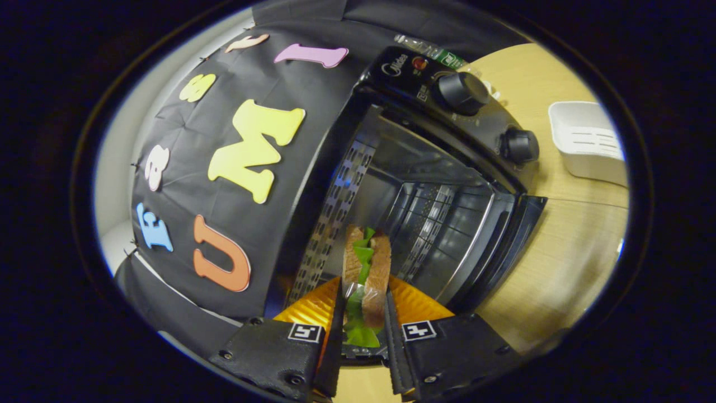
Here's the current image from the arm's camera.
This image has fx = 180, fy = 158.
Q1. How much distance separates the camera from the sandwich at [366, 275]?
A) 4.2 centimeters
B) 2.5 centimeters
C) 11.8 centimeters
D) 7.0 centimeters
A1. C

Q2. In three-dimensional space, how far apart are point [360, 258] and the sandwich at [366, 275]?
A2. 1.5 centimeters

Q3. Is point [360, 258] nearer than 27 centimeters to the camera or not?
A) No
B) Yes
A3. B

